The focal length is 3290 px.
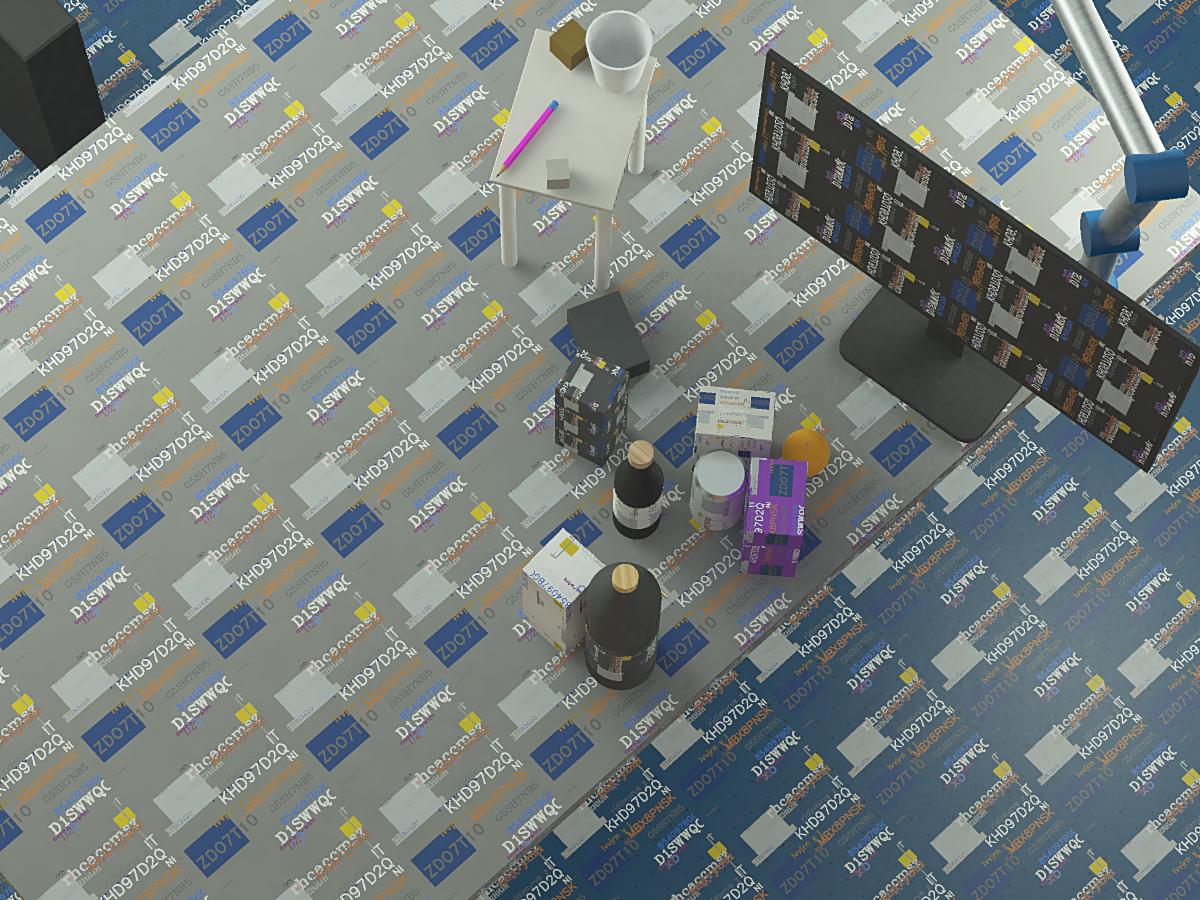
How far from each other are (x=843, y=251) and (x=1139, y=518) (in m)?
1.153

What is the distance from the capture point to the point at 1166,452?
512.3 centimetres

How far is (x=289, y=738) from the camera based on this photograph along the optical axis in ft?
13.114

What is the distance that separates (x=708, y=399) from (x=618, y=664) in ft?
1.122

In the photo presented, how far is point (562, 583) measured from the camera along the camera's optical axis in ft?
12.693

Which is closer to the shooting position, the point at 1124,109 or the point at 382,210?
the point at 1124,109

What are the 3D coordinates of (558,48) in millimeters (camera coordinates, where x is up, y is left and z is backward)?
(487, 50, -3989)

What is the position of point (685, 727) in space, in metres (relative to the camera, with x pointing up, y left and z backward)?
(-0.419, -0.129, -4.958)

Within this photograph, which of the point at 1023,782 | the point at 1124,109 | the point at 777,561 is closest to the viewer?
the point at 1124,109

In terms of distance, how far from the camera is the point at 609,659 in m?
3.911

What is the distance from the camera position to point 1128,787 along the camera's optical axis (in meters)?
4.934

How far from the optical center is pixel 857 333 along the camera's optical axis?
13.723 feet

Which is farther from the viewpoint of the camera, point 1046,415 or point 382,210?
point 1046,415

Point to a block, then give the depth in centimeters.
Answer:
(557,174), 393.2 centimeters

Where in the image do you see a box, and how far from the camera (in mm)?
[591, 407], 3953 mm

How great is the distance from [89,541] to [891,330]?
3.429 feet

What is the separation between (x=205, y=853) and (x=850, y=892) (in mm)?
1266

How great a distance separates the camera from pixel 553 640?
13.196 feet

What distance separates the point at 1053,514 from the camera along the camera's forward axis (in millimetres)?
5085
